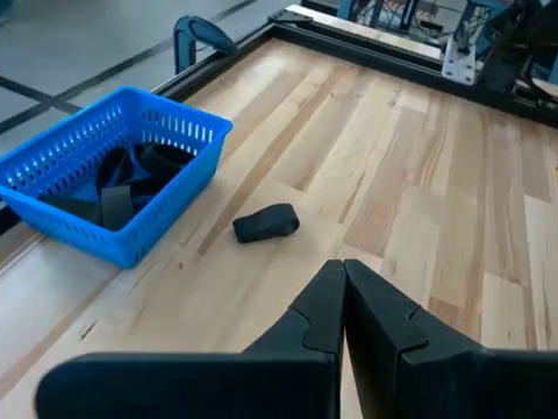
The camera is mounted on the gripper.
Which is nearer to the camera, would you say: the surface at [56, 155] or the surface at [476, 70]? The surface at [56, 155]
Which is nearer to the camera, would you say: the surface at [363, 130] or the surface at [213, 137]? The surface at [213, 137]
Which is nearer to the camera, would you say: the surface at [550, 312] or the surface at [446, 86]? The surface at [550, 312]
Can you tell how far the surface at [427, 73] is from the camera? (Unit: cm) 56.5 cm
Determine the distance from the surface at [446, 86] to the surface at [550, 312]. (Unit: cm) 38.4 cm
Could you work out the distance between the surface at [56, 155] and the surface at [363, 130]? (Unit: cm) 32.2 cm
